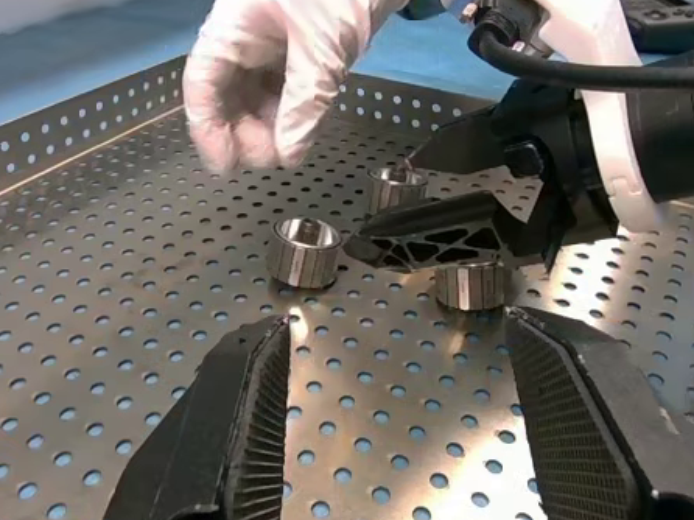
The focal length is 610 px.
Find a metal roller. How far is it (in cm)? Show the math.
Location: (302, 252)
Endpoints: (269, 247), (336, 258)
Apparent size = √((336 − 269)² + (258 − 247)²) = 68 px
Physical size ≈ 3.4 cm
Depth = focal length × physical size ÷ apparent size = 610 × 3.4 ÷ 68 = 30.5 cm
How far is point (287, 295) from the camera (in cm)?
29.9
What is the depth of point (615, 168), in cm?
20.8
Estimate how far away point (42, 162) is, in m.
0.39
